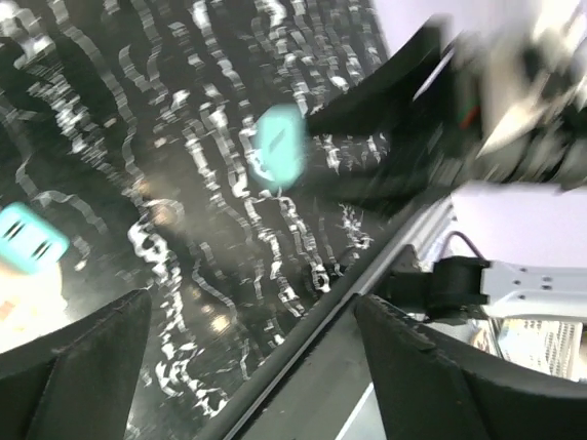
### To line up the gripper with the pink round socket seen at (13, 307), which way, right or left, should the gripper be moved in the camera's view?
left

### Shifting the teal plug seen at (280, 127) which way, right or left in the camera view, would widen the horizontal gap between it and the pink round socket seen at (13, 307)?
right

